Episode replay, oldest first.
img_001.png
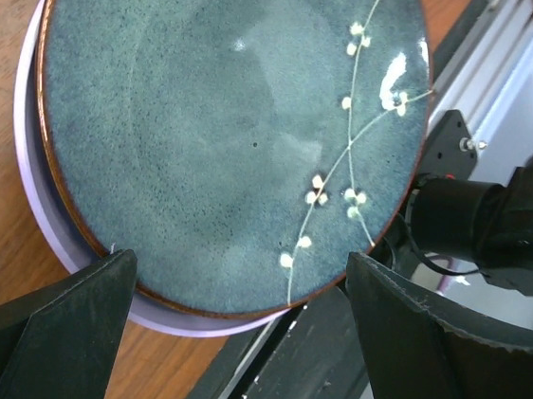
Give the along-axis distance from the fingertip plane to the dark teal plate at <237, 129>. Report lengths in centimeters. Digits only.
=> 6.7
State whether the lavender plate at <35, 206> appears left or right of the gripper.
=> left
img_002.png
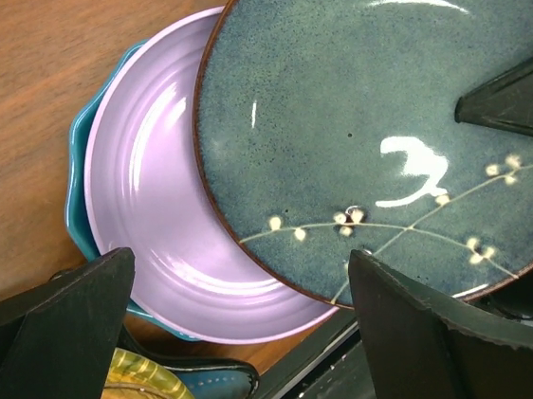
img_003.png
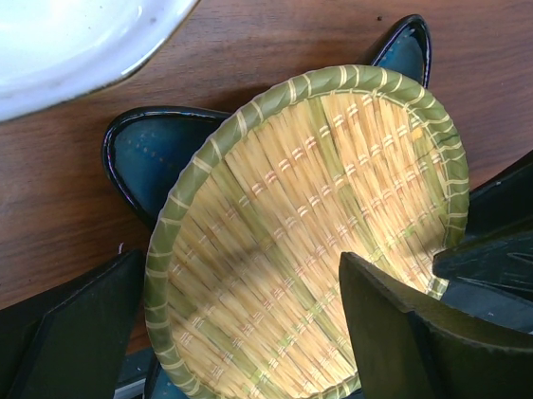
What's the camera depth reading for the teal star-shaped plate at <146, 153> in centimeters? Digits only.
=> 13.3
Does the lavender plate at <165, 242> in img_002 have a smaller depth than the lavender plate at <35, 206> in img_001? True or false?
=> false
